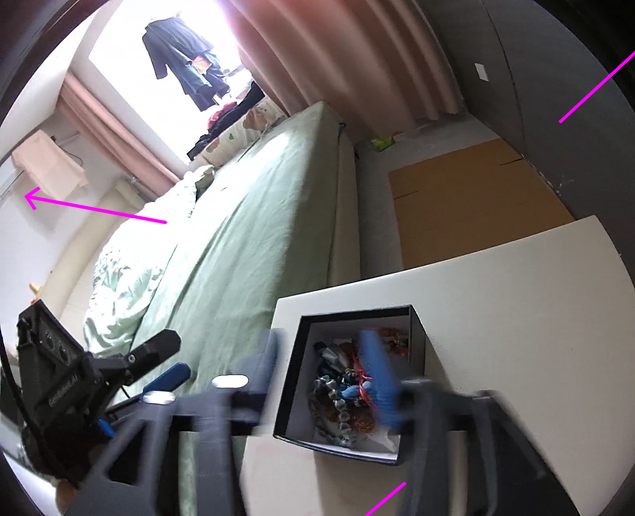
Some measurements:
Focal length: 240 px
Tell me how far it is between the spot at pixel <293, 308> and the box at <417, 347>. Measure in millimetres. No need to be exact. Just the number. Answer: 179
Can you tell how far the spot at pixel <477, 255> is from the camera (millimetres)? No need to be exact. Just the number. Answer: 211
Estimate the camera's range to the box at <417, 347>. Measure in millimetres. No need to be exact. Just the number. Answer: 175
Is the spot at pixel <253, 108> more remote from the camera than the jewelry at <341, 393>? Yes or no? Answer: yes
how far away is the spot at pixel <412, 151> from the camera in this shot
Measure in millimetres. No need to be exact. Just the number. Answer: 1167
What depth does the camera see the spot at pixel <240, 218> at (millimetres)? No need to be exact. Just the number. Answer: 651
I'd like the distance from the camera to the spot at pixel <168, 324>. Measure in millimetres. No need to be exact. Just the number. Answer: 539
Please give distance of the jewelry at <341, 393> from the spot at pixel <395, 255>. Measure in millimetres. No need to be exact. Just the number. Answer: 747
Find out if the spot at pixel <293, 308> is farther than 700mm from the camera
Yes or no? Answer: no
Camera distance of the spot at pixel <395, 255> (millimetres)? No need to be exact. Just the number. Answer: 860
